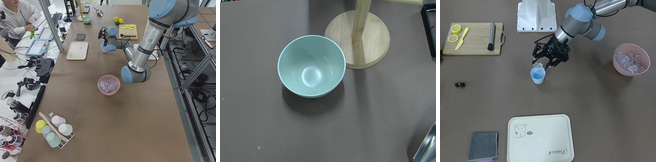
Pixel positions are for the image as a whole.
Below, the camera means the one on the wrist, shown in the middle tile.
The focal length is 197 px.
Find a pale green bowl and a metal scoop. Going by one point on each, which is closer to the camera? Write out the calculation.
Pale green bowl: at (291, 55), depth ~ 41.3 cm
Metal scoop: at (435, 156), depth ~ 35.6 cm
Depths: 35.6 < 41.3
Answer: metal scoop
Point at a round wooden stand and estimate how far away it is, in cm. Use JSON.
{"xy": [371, 36], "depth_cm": 44.9}
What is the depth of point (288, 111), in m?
0.419
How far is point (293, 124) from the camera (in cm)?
41.0
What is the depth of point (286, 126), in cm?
41.0
